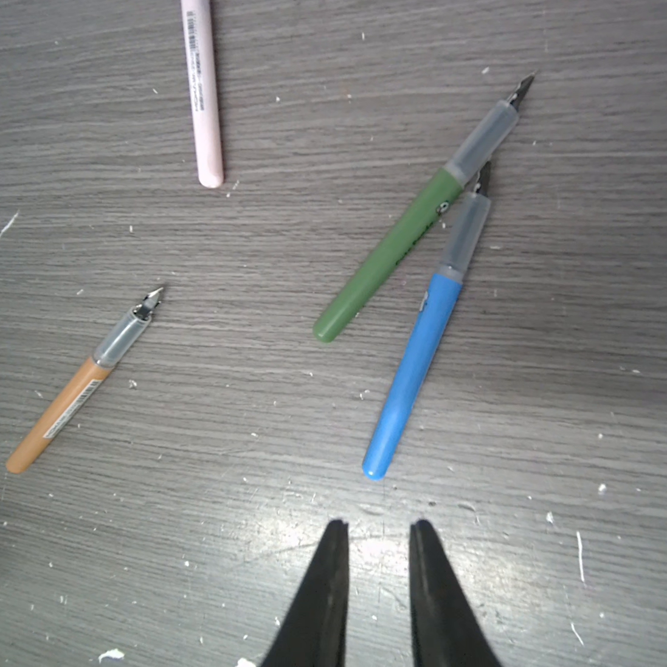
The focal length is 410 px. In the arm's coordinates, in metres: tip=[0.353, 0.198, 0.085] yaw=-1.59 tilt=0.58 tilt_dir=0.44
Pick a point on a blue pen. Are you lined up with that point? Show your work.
Blue pen: at (418, 355)
Going straight down, the gripper lands at: (438, 451)
Error right in the image ~ -0.006 m
Error up in the image ~ 0.036 m
Image right, in the arm's axes = (cos(yaw), sin(yaw)) = (cos(-1.59), sin(-1.59)) = (-0.019, -1.000)
Image up, in the arm's axes = (-sin(yaw), cos(yaw)) = (1.000, -0.019)
Move = error right * image right + error up * image up = -0.006 * (-0.019, -1.000) + 0.036 * (1.000, -0.019) = (0.036, 0.005) m
Goal = tip + move = (0.353, 0.198) + (0.036, 0.005) = (0.389, 0.203) m
Distance to move = sqrt(0.036**2 + 0.005**2) = 0.036 m
Lined up (within 0.02 m)? 0.036 >= 0.02, so no
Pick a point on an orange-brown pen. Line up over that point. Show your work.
Orange-brown pen: at (82, 380)
Going straight down, the gripper lands at: (438, 451)
Error right in the image ~ -0.166 m
Error up in the image ~ 0.022 m
Image right, in the arm's axes = (cos(yaw), sin(yaw)) = (cos(-1.59), sin(-1.59)) = (-0.019, -1.000)
Image up, in the arm's axes = (-sin(yaw), cos(yaw)) = (1.000, -0.019)
Move = error right * image right + error up * image up = -0.166 * (-0.019, -1.000) + 0.022 * (1.000, -0.019) = (0.025, 0.166) m
Goal = tip + move = (0.353, 0.198) + (0.025, 0.166) = (0.378, 0.364) m
Distance to move = sqrt(0.025**2 + 0.166**2) = 0.168 m
Lined up to begin with (within 0.02 m)? 0.168 >= 0.02, so no
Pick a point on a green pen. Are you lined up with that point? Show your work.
Green pen: at (393, 241)
Going straight down, the gripper lands at: (438, 451)
Error right in the image ~ -0.015 m
Error up in the image ~ 0.077 m
Image right, in the arm's axes = (cos(yaw), sin(yaw)) = (cos(-1.59), sin(-1.59)) = (-0.019, -1.000)
Image up, in the arm's axes = (-sin(yaw), cos(yaw)) = (1.000, -0.019)
Move = error right * image right + error up * image up = -0.015 * (-0.019, -1.000) + 0.077 * (1.000, -0.019) = (0.077, 0.014) m
Goal = tip + move = (0.353, 0.198) + (0.077, 0.014) = (0.430, 0.212) m
Distance to move = sqrt(0.077**2 + 0.014**2) = 0.078 m
Lined up (within 0.02 m)? 0.078 >= 0.02, so no
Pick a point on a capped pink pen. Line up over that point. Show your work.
Capped pink pen: at (203, 77)
Going straight down, the gripper lands at: (438, 451)
Error right in the image ~ -0.101 m
Error up in the image ~ 0.149 m
Image right, in the arm's axes = (cos(yaw), sin(yaw)) = (cos(-1.59), sin(-1.59)) = (-0.019, -1.000)
Image up, in the arm's axes = (-sin(yaw), cos(yaw)) = (1.000, -0.019)
Move = error right * image right + error up * image up = -0.101 * (-0.019, -1.000) + 0.149 * (1.000, -0.019) = (0.151, 0.098) m
Goal = tip + move = (0.353, 0.198) + (0.151, 0.098) = (0.504, 0.296) m
Distance to move = sqrt(0.151**2 + 0.098**2) = 0.180 m
Lined up to begin with (within 0.02 m)? 0.180 >= 0.02, so no
